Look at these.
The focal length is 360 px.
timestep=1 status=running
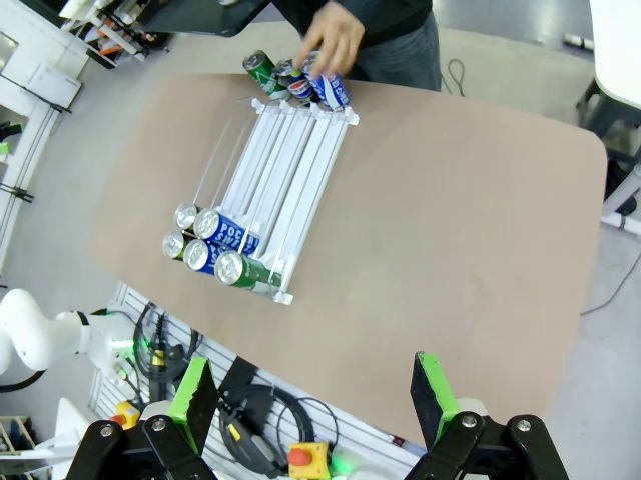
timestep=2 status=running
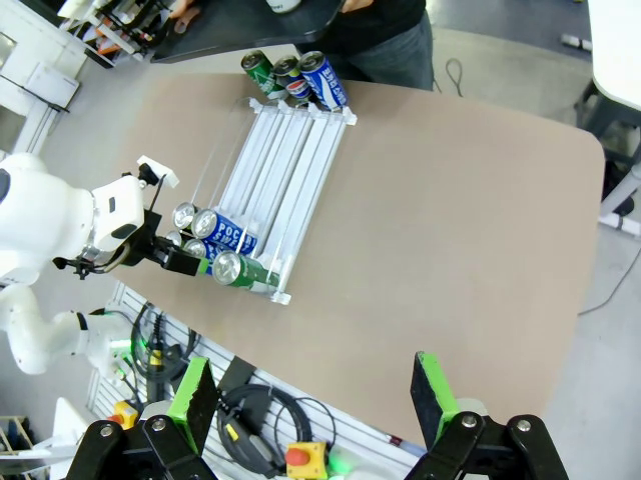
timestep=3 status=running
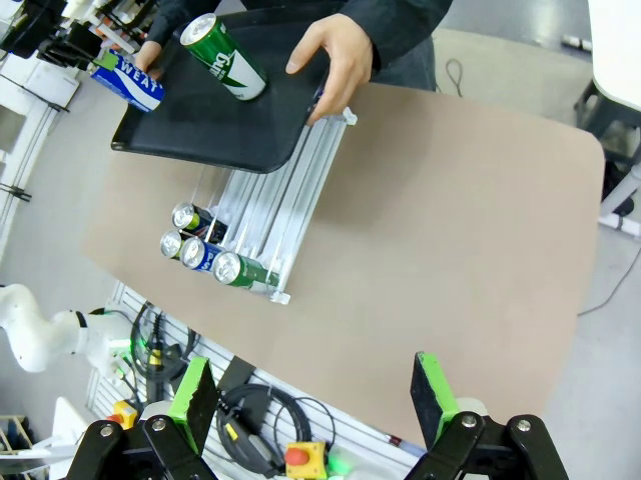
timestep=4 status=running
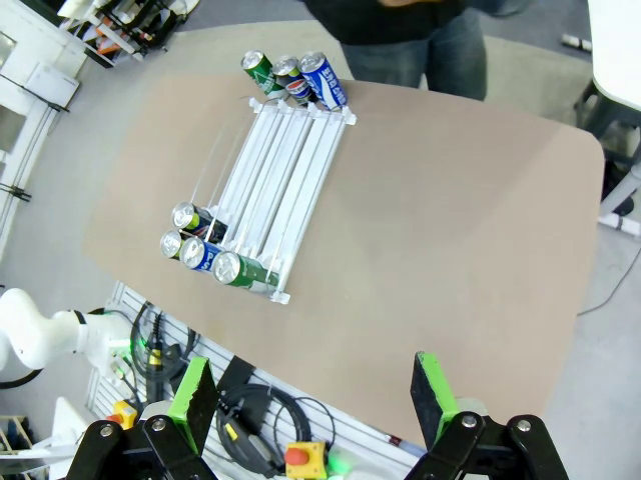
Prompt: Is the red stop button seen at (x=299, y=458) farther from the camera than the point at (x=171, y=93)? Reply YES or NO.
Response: NO

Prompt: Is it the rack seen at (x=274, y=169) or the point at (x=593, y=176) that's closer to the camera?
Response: the point at (x=593, y=176)

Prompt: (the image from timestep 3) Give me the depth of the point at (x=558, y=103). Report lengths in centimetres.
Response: 136.9 cm

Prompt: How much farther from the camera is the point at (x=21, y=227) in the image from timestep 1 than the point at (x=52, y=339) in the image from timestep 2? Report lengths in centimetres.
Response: 234.7 cm

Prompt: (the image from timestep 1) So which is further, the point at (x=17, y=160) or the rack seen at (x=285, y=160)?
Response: the point at (x=17, y=160)

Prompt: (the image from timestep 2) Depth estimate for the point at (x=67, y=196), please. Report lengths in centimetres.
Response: 33.9 cm

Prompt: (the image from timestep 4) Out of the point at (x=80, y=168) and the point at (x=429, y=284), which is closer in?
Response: the point at (x=429, y=284)

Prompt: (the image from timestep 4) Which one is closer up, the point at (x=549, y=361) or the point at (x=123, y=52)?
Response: the point at (x=549, y=361)

